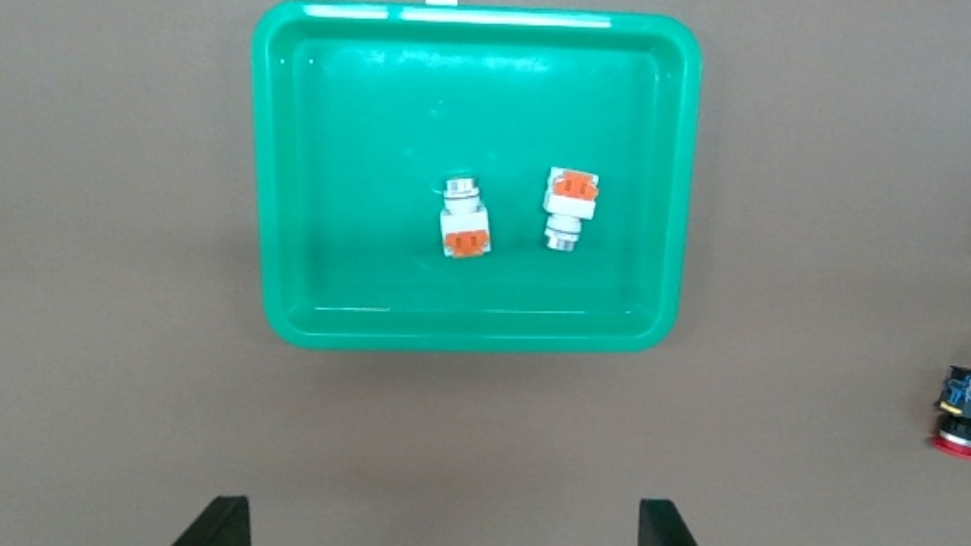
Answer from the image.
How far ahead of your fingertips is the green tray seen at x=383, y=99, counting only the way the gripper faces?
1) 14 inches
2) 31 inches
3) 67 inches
1
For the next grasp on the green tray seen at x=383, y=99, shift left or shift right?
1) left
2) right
1
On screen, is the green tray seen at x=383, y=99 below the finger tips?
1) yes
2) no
2
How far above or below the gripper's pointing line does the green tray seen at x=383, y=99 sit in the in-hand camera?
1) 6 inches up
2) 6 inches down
1
